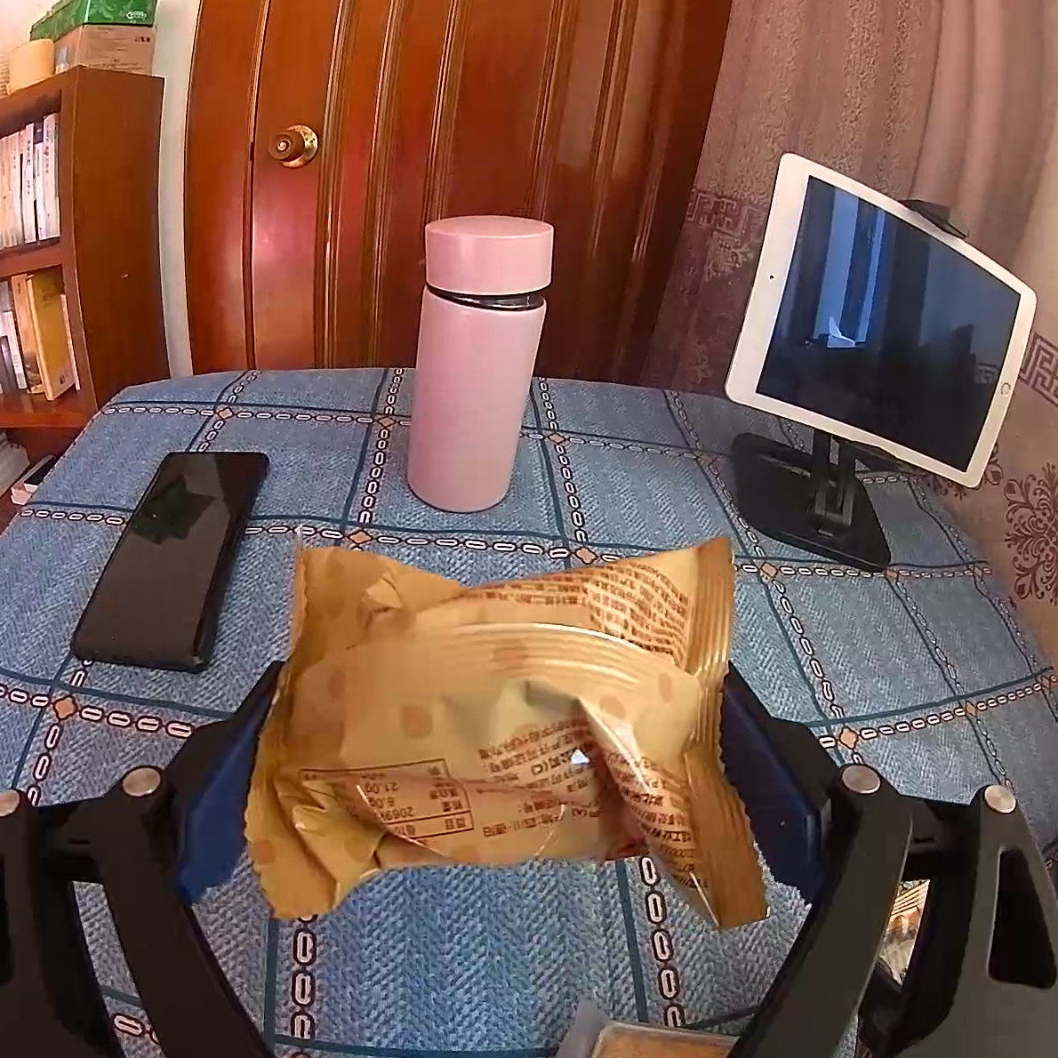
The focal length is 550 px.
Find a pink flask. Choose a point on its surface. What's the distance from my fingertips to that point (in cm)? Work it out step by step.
Where the fingertips would meet: pixel (496, 664), depth ≈ 13.1 cm
Pink flask: pixel (472, 366), depth ≈ 26.5 cm
Ahead = object depth − fingertip depth = 26.5 − 13.1 = 13.4 cm
Right of the fingertips ≈ -1.2 cm
Down from the fingertips ≈ -11.2 cm
Distance = √(ahead² + right² + down²) = √(13.4² + (-1.2)² + (-11.2)²) = 17.5 cm
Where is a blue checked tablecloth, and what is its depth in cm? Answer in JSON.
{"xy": [903, 651], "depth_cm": 27.2}
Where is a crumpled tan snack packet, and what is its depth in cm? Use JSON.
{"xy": [503, 722], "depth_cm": 7.9}
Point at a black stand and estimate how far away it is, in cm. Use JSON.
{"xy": [835, 499], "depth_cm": 35.2}
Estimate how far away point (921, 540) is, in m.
0.374
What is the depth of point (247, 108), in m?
0.604
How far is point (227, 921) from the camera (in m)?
0.132
